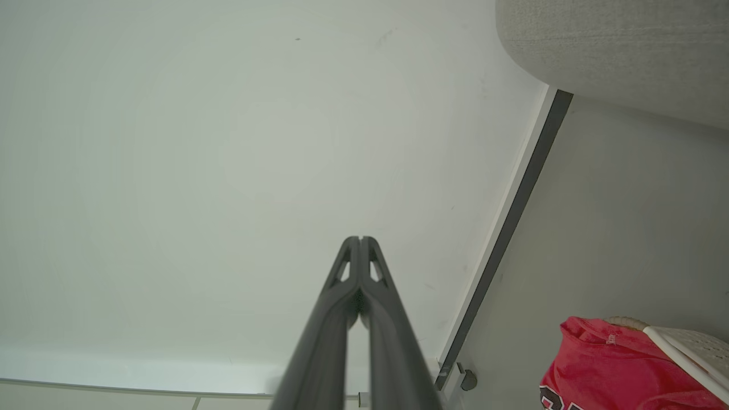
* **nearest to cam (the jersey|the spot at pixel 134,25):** the jersey
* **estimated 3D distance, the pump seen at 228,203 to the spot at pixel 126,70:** not found
